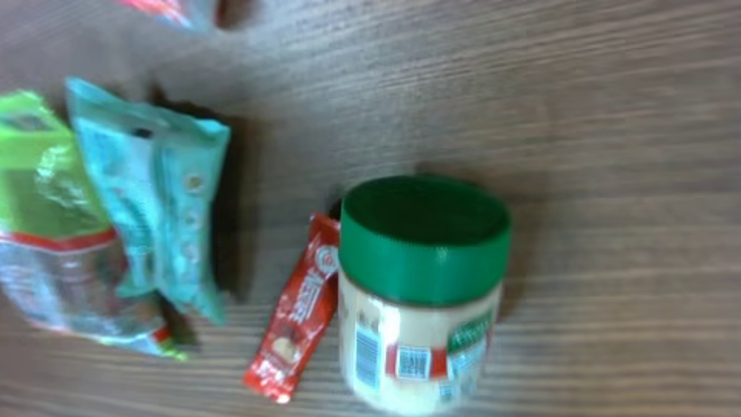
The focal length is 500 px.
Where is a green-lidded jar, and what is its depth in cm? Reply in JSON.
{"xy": [425, 224], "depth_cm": 17.6}
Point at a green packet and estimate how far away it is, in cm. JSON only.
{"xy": [42, 237], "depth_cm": 28.9}
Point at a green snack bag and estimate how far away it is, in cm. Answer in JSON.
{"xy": [152, 149], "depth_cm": 22.7}
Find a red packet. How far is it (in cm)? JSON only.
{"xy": [309, 298], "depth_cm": 26.5}
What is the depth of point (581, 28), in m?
0.17
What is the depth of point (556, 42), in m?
0.18
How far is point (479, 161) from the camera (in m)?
0.21
